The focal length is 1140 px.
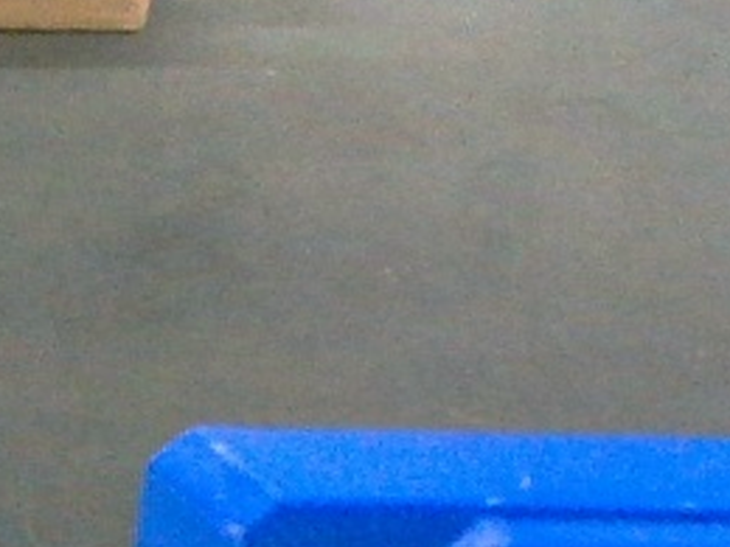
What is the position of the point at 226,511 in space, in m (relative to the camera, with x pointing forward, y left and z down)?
(0.076, 0.009, 0.016)

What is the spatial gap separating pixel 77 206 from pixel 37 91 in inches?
9.68

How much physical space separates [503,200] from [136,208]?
243mm

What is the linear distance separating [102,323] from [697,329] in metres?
0.318

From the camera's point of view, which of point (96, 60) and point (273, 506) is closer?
point (273, 506)

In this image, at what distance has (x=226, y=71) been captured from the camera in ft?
3.345

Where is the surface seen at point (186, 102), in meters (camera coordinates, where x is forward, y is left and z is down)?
(0.939, 0.143, -0.136)

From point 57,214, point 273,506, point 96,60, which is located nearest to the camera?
point 273,506

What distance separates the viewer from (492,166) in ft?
2.740

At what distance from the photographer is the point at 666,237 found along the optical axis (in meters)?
0.732

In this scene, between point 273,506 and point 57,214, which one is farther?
point 57,214

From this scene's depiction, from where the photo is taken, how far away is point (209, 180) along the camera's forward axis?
0.785m

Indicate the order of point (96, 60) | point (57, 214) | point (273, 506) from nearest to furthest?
point (273, 506) < point (57, 214) < point (96, 60)

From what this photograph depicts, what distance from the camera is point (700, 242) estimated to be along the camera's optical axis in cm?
72.5

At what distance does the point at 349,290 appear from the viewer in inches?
25.28

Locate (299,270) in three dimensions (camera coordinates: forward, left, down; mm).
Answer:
(663, 38, 0)

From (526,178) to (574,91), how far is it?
0.229 metres

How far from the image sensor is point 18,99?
3.033ft

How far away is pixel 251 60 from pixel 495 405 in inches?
23.55

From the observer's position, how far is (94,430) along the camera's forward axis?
1.649 ft

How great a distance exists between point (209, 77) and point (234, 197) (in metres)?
0.270

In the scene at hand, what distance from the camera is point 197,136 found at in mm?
862
